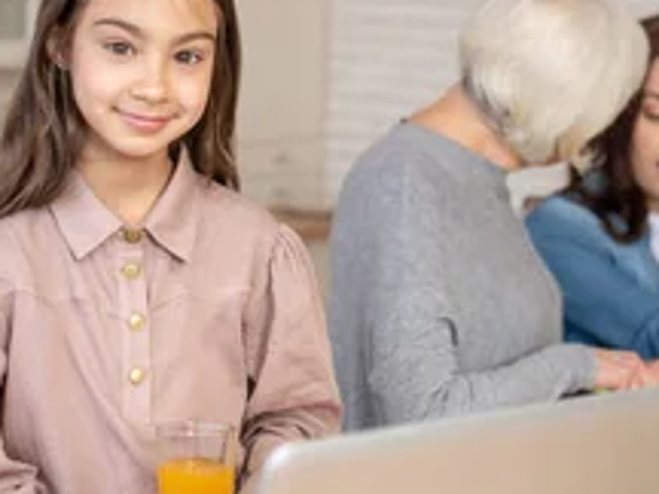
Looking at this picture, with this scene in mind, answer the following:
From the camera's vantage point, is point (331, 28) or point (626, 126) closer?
point (626, 126)

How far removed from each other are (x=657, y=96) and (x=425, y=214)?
872 millimetres

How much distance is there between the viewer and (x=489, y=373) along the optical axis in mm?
2414

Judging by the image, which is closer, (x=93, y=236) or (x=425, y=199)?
(x=93, y=236)

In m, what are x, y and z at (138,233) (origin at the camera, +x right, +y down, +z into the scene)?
(-0.21, -0.01, 1.95)

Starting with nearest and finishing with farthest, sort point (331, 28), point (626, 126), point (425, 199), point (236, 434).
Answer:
point (236, 434) → point (425, 199) → point (626, 126) → point (331, 28)

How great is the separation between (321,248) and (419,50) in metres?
0.78

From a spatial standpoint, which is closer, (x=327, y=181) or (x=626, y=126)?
(x=626, y=126)

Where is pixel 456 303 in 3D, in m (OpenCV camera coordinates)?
(0.16, 0.07, 2.38)

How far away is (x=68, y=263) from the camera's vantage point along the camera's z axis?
1914mm

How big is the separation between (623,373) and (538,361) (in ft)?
0.41

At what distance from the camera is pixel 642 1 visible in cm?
543

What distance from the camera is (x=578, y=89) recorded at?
2409 millimetres

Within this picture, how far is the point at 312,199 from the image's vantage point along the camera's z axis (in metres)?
6.06

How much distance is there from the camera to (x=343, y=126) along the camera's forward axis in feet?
19.9

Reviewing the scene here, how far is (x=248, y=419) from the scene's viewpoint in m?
1.99

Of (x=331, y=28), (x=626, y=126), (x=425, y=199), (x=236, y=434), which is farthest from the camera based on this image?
(x=331, y=28)

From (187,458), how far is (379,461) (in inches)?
21.0

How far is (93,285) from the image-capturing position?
192 centimetres

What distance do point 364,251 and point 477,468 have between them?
120 cm

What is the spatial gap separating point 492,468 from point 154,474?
75 centimetres

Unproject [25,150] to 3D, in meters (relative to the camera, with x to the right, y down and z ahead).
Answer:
(-0.33, -0.10, 1.96)

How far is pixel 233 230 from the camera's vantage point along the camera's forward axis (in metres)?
2.00
